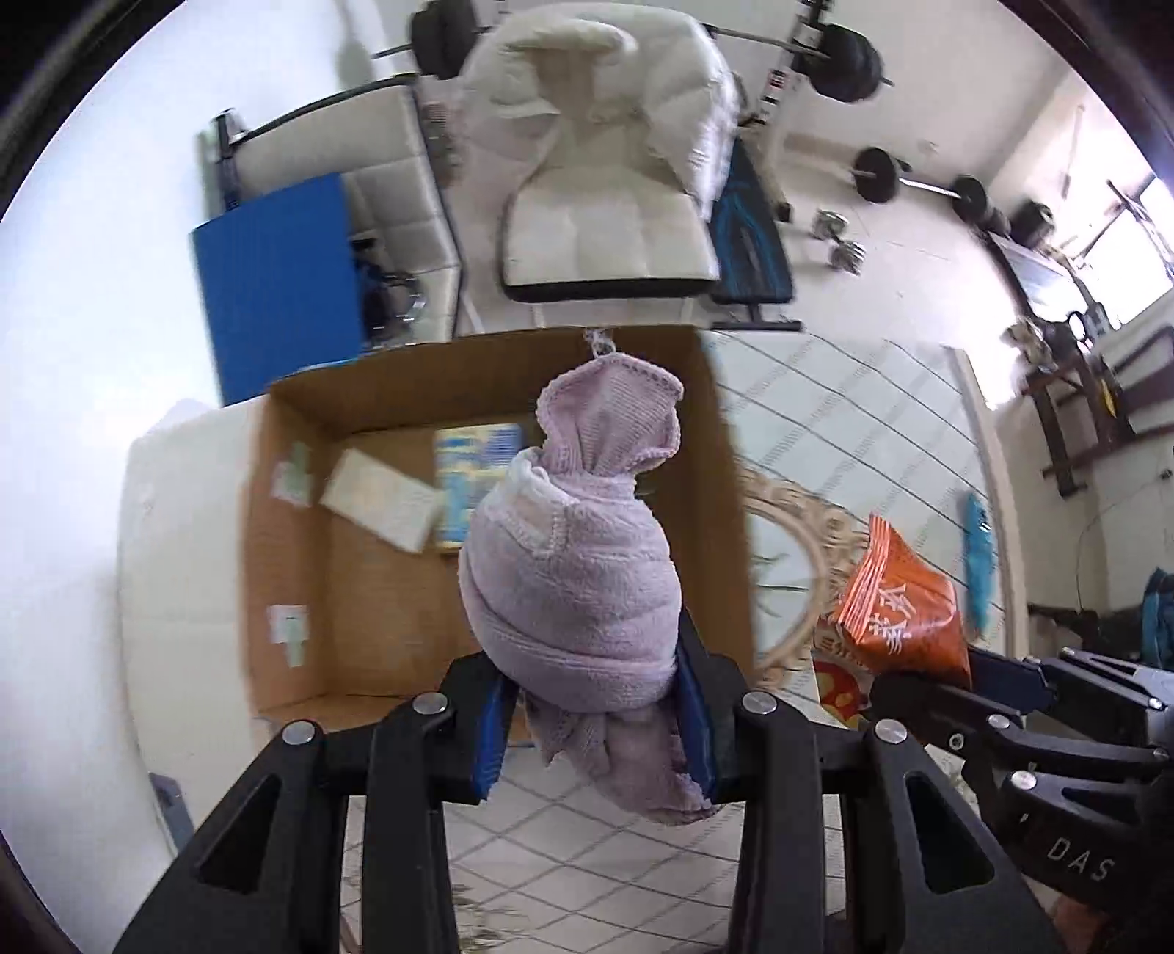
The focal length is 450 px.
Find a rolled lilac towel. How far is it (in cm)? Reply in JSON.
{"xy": [580, 586], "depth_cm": 7.8}
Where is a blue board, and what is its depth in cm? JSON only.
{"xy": [279, 285], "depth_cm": 54.4}
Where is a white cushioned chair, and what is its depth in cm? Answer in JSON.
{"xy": [609, 175], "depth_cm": 82.1}
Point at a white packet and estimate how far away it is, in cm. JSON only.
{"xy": [383, 499], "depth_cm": 33.6}
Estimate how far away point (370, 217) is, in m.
0.620
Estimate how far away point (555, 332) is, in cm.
27.5
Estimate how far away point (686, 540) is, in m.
0.342
